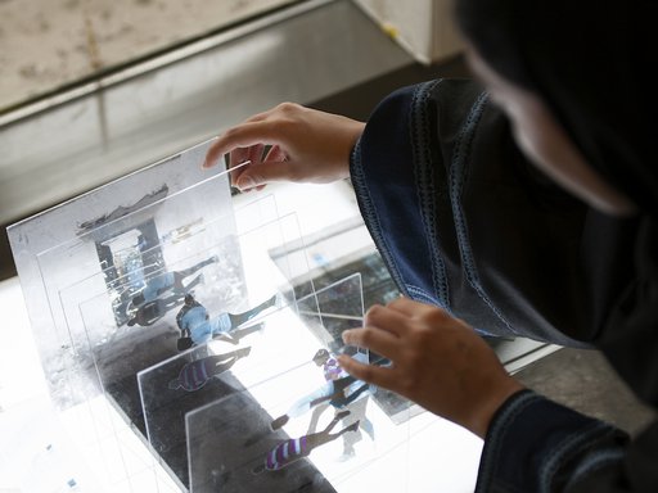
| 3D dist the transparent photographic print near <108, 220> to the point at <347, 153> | 0.2 m |
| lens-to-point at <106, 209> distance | 1.3 m |
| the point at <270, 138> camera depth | 1.3 m |
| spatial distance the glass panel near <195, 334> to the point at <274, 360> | 0.1 m |
